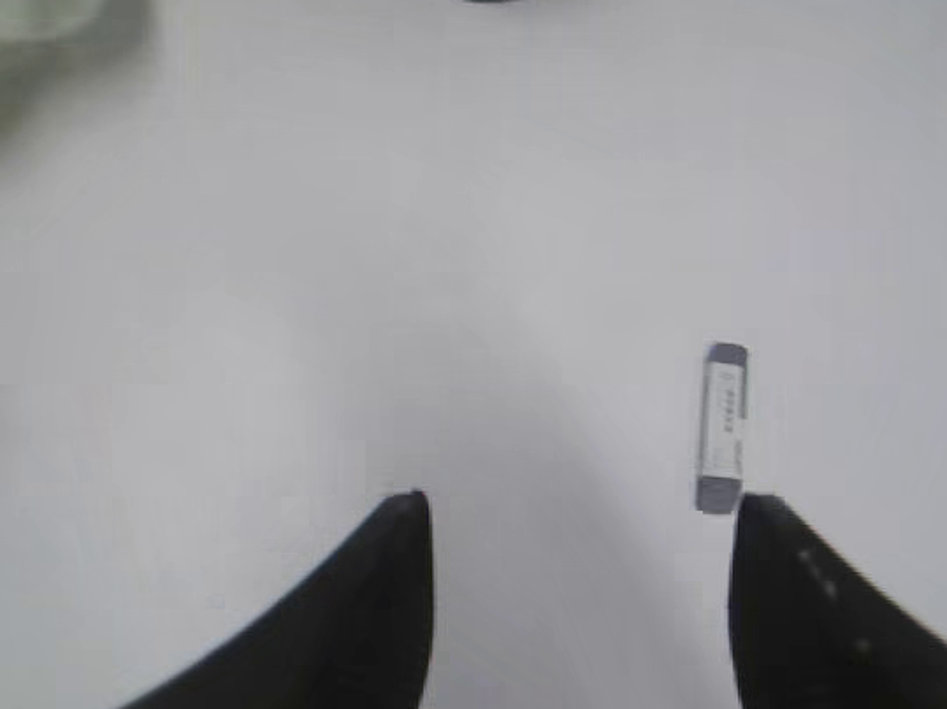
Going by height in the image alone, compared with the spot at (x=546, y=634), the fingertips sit higher.
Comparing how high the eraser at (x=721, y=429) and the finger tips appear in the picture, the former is higher.
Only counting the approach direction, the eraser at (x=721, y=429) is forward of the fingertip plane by 18.1 centimeters.
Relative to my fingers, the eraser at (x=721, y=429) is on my right.
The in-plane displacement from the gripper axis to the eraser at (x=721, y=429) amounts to 5.5 centimeters right and 7.6 centimeters down.
